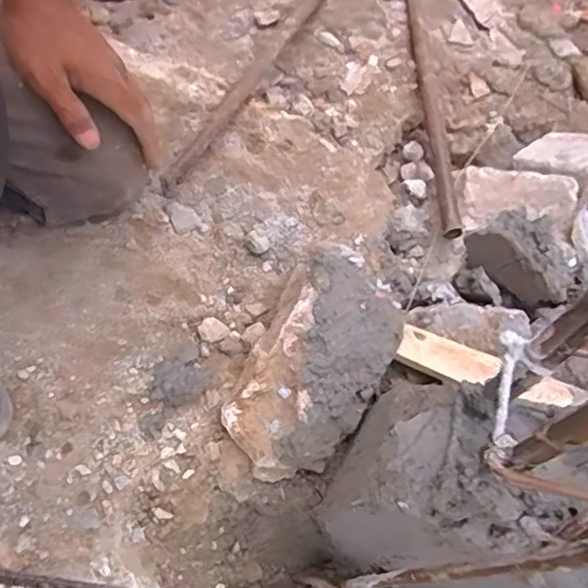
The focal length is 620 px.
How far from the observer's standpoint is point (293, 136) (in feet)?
2.46

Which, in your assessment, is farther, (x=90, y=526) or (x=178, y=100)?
(x=178, y=100)

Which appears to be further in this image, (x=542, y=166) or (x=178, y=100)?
(x=542, y=166)

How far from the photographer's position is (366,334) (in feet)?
1.88

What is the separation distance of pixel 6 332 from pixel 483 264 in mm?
511

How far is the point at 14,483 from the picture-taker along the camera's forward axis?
503mm

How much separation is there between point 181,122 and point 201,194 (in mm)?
112

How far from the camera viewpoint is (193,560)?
569 millimetres

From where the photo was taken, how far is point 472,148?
908 mm

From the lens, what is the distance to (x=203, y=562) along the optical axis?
576 mm

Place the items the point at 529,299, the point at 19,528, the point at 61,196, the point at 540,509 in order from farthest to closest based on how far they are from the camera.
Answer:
the point at 529,299 > the point at 61,196 > the point at 19,528 > the point at 540,509

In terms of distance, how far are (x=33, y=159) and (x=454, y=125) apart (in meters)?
0.59

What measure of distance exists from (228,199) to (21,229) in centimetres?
22.2

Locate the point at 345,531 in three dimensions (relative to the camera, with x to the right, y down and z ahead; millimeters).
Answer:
(41, 199, 520)

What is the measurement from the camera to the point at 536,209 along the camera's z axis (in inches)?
31.85

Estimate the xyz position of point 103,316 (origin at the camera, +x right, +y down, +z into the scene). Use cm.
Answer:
(-18.9, 2.3, 59.5)

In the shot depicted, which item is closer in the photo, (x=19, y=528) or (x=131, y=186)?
(x=19, y=528)

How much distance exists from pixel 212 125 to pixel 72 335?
291 mm

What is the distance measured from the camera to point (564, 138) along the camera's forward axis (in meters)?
0.90

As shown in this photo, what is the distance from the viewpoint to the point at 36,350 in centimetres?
56.5

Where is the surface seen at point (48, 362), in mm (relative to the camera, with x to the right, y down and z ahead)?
(-232, 65, 562)

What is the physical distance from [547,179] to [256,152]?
374mm

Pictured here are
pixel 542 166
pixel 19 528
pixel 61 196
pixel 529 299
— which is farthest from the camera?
pixel 542 166
